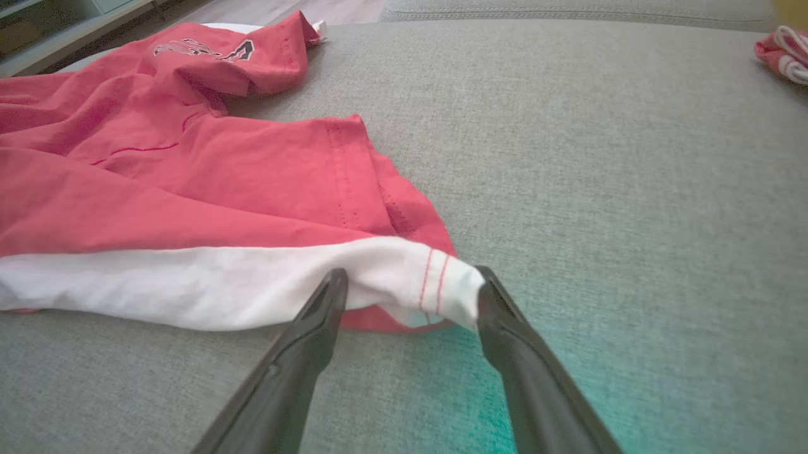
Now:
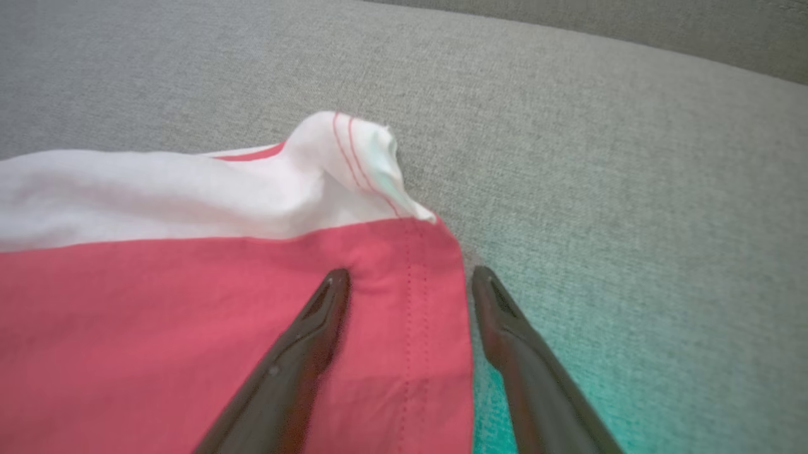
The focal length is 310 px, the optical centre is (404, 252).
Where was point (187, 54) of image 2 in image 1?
[353, 25]
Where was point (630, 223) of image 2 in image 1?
[568, 36]
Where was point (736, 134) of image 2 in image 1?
[606, 22]
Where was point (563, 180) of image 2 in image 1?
[538, 31]
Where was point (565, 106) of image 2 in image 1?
[534, 21]
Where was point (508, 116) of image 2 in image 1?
[511, 24]
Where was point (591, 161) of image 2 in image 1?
[548, 28]
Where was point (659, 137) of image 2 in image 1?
[574, 24]
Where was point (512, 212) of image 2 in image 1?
[521, 37]
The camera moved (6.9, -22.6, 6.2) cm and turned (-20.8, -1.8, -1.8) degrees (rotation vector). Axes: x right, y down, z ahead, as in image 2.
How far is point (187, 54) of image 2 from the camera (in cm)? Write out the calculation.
Same point in image 1: (353, 25)
Lens distortion: too large to triangulate
Depth by eye ≈ 14.2 cm
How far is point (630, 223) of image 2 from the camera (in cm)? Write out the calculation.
Same point in image 1: (568, 36)
Lens distortion: small
With the camera's turn undone = (568, 36) rotated by (20.8, 1.8, 1.8) degrees = (672, -202)
Disparity in y = -202 − 223 = -425 px
Pixels from centre = -202 − 252 = -454 px
Depth = (focal length × move down − pixels from centre × move ahead) / disparity = (310 × (-22.6) − (-454) × 6.2) / (-425) = (-7006 − (-2814.8)) / (-425) = -4191.2 / (-425) = 9.9 cm
